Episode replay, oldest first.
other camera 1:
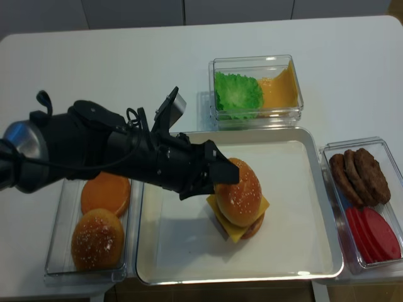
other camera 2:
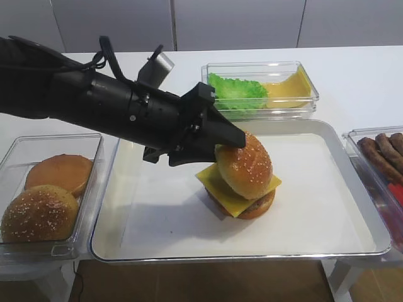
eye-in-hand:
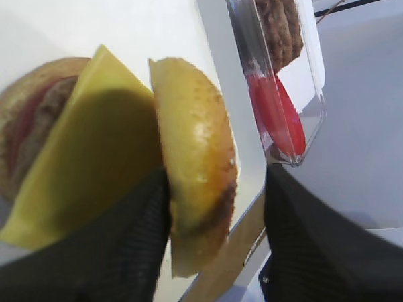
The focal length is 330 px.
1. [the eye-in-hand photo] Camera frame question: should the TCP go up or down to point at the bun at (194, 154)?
Up.
